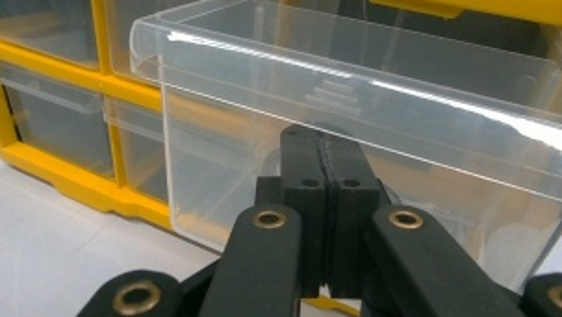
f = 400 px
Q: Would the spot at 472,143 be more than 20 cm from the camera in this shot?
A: no
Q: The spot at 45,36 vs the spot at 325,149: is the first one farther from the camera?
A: yes
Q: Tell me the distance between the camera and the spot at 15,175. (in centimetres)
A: 35.5 cm
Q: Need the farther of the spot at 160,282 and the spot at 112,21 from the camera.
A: the spot at 112,21
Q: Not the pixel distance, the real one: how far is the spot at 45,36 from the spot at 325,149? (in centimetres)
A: 25.8 cm
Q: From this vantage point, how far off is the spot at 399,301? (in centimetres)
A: 6.6 cm
